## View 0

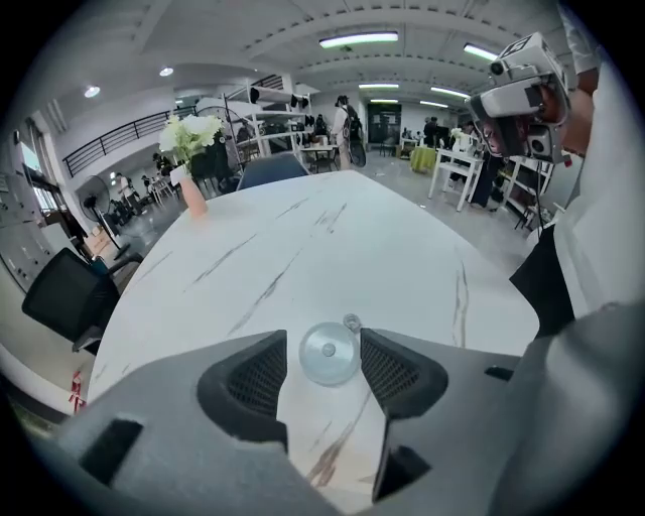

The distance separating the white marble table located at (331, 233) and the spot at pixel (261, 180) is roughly 0.721 metres.
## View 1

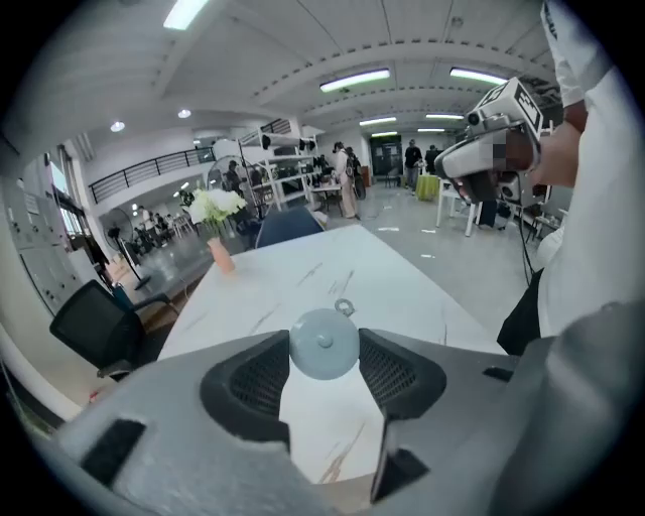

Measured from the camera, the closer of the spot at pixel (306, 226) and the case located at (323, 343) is the case located at (323, 343).
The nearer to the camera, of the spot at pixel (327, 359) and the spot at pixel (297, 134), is the spot at pixel (327, 359).
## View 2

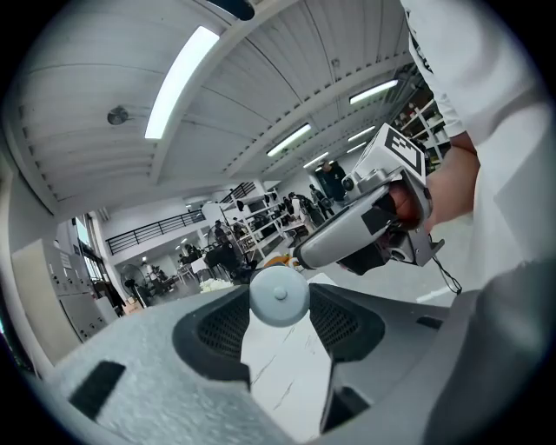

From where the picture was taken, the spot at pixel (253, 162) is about 3.810 metres away.
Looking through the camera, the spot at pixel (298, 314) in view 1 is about 0.316 metres away.
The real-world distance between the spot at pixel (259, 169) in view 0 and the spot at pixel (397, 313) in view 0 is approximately 0.940 metres.
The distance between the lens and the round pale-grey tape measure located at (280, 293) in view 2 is 0.091 metres.
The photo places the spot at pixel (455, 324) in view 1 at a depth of 0.213 metres.
